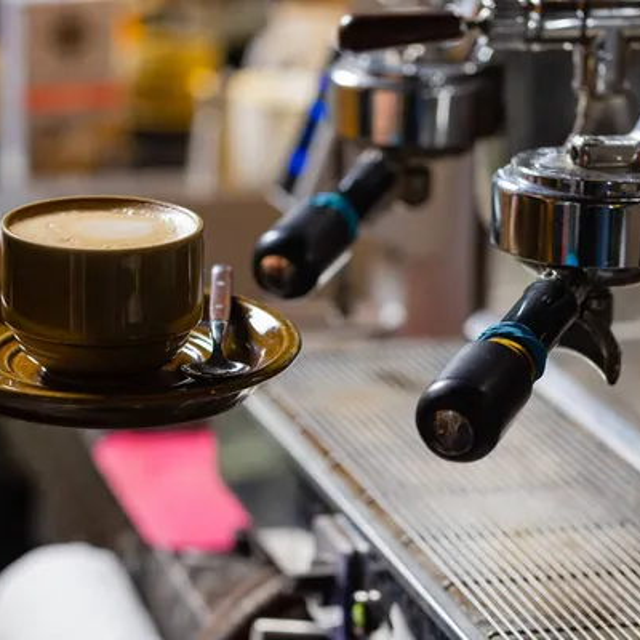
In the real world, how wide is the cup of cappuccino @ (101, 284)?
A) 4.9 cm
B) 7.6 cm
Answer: B
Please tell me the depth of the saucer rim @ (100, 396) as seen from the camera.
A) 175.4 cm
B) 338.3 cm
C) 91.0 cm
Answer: C
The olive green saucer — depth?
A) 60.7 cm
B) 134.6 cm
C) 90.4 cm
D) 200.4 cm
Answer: C
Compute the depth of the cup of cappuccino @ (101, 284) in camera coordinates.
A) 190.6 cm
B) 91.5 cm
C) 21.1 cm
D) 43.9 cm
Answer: B
